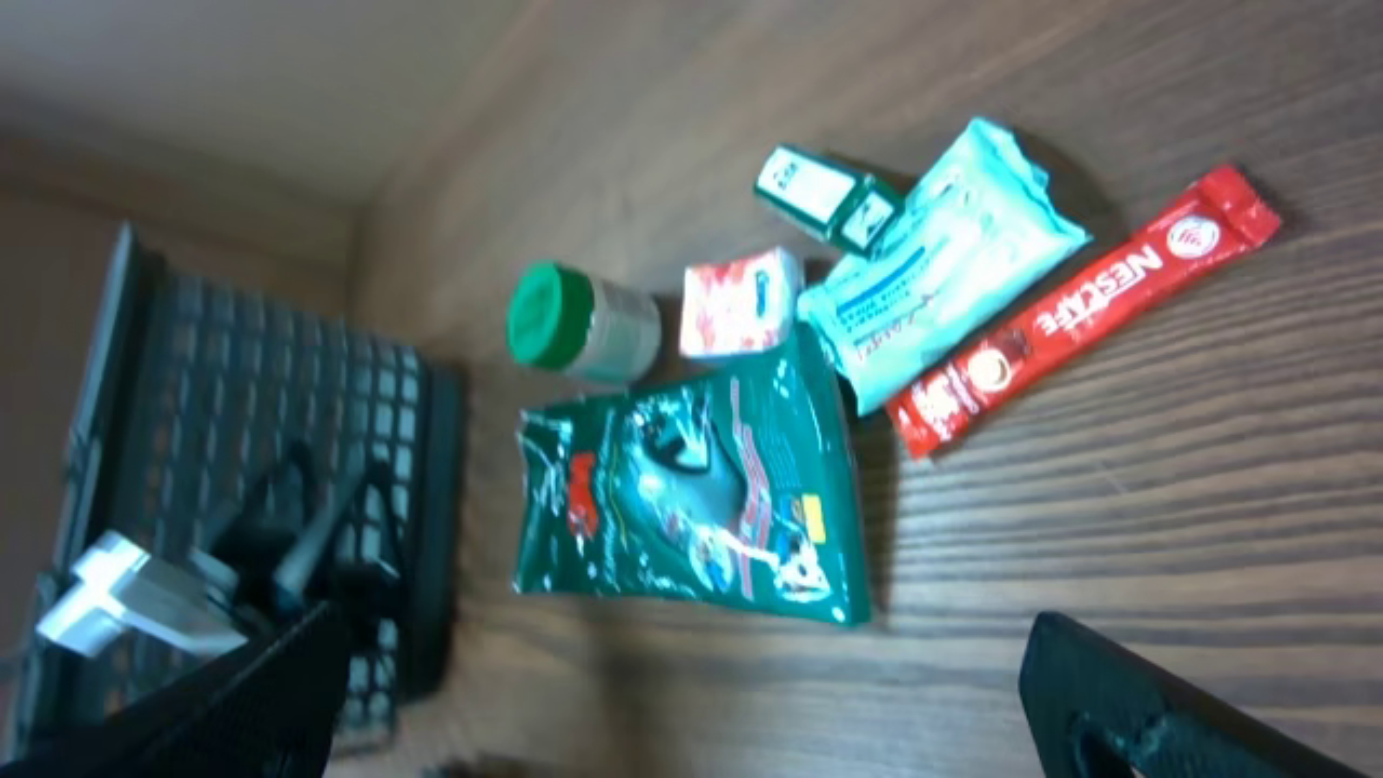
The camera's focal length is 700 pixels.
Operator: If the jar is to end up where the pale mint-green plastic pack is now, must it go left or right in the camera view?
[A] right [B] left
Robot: [A]
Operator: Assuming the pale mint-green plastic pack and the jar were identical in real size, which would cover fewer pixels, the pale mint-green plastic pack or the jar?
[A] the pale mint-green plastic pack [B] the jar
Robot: [B]
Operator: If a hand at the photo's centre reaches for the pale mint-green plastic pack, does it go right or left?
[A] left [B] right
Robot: [B]
